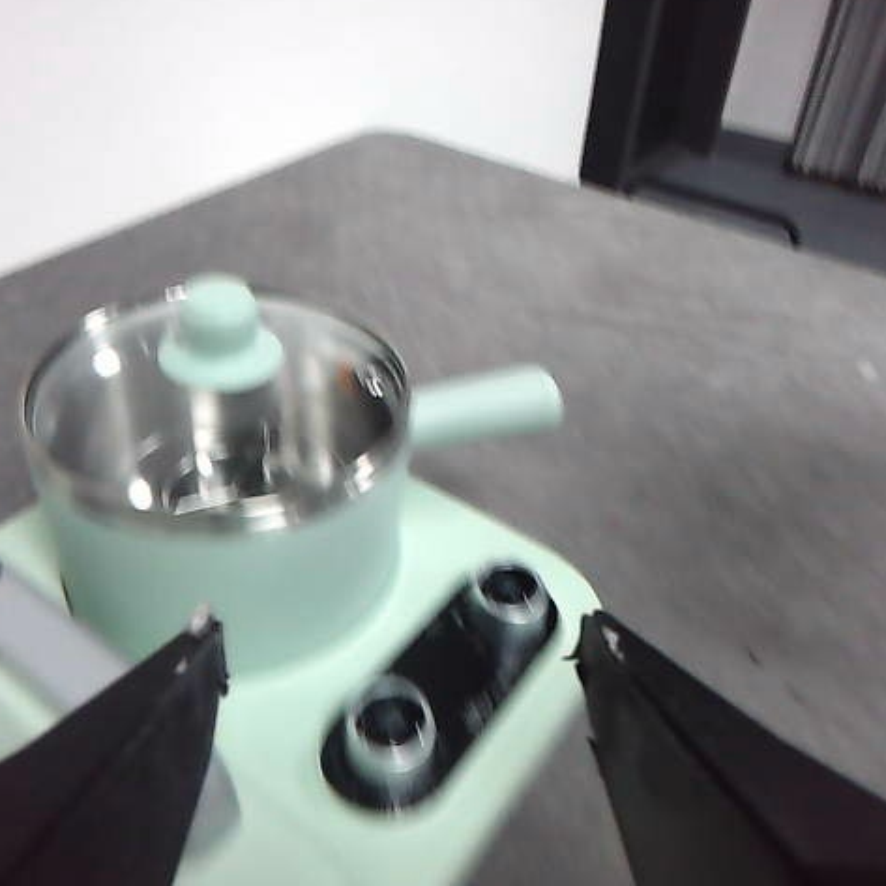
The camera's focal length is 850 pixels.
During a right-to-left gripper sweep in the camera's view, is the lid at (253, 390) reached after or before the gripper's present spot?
after
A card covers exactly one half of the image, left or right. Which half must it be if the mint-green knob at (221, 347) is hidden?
left
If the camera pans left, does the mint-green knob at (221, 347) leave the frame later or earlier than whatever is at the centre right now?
later
